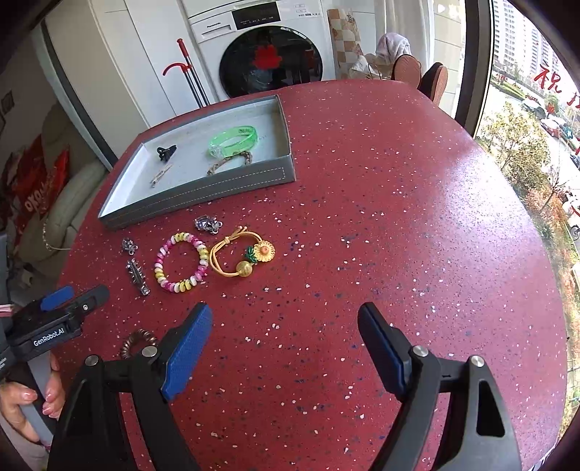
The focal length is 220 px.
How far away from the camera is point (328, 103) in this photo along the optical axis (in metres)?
0.345

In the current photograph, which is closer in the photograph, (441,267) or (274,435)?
(274,435)

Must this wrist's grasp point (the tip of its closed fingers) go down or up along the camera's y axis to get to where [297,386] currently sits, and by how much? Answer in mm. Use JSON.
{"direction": "down", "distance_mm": 63}

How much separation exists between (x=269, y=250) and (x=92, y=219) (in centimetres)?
39.4

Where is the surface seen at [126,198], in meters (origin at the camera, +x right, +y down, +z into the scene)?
(-0.272, -0.084, 0.308)

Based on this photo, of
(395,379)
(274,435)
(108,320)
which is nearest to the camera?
(395,379)

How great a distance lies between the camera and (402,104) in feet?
1.032

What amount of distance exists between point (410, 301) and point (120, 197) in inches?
16.59

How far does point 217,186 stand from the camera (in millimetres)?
233

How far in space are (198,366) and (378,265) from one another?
171 millimetres

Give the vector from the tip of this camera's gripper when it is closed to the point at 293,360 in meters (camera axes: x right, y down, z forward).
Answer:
(0.006, 0.046, 0.018)

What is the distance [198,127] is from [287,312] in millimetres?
373

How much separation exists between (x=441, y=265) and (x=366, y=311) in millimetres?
116

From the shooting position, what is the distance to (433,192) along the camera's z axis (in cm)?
20.0

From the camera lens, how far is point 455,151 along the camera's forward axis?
228mm

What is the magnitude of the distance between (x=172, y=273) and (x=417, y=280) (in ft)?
0.756

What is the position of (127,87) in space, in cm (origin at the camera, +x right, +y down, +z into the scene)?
(-62.9, -64.3, 55.0)

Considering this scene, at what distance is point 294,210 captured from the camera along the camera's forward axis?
21.9 centimetres

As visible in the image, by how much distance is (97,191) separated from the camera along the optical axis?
810mm

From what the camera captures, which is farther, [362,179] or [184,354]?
[362,179]

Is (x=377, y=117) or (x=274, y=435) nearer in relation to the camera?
(x=274, y=435)

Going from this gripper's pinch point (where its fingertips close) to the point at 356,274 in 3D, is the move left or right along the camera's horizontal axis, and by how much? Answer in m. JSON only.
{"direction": "right", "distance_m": 0.057}

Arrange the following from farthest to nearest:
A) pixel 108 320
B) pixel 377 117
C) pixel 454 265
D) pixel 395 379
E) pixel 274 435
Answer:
pixel 377 117 > pixel 108 320 > pixel 454 265 > pixel 274 435 > pixel 395 379

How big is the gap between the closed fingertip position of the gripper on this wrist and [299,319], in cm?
4.0

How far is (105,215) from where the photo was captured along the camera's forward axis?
239 millimetres

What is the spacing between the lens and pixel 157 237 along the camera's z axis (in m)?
0.241

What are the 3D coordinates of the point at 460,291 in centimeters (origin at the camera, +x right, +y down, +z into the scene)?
(15.0, 3.8, 14.3)
